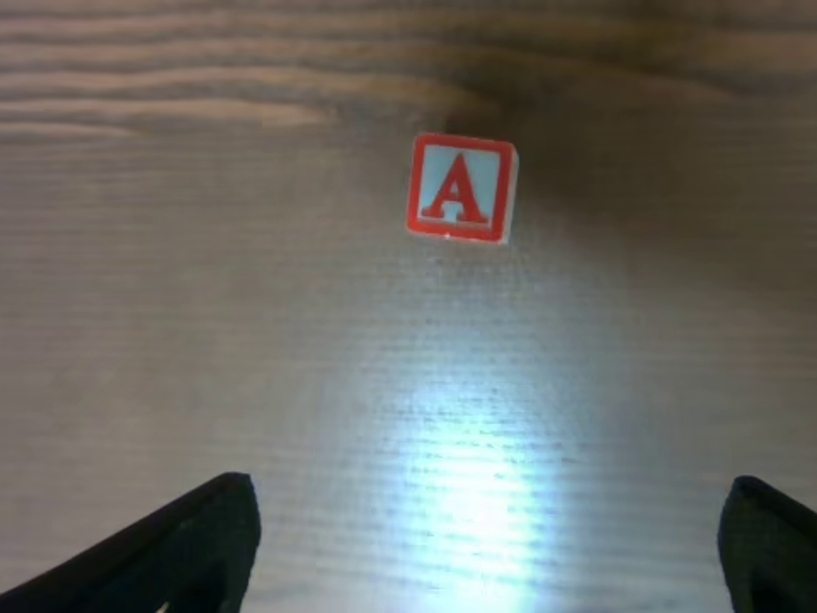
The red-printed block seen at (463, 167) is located 4.0 inches from the end effector's fingertips.
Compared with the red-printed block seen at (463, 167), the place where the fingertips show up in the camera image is lower.
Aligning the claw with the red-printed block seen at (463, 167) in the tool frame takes 0.2 inches left and 1.5 inches up.
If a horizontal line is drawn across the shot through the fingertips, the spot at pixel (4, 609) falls below it.
